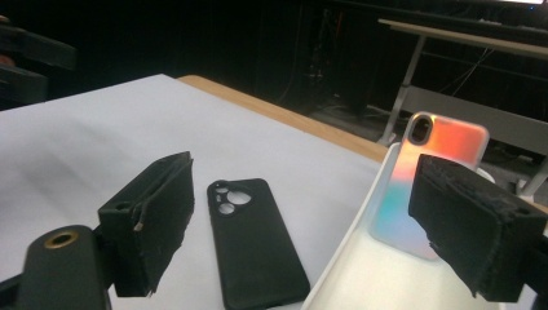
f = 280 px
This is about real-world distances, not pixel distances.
The segment joining the spot at (300,189) and the spot at (256,162) has a length of 8.1 centimeters.
The Euclidean distance from the spot at (441,142) to the spot at (51,142) measures 50.7 centimeters.
The photo places the spot at (256,162) at a depth of 41.4 centimeters.
The spot at (233,72) sits 165.4 centimeters from the camera.
